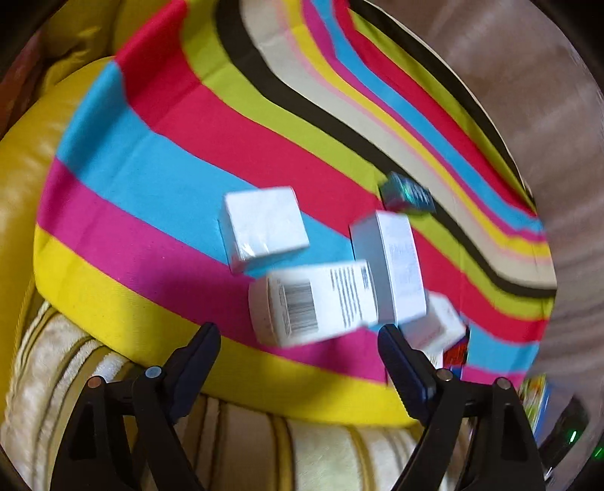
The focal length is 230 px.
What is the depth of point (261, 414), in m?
0.13
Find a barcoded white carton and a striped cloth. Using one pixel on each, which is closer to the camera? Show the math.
Barcoded white carton: at (305, 304), depth ≈ 11.9 cm
Striped cloth: at (319, 98), depth ≈ 23.6 cm
Depths: 11.9 < 23.6
Closer to the camera: barcoded white carton
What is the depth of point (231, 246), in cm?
12.6
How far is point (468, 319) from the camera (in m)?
0.27
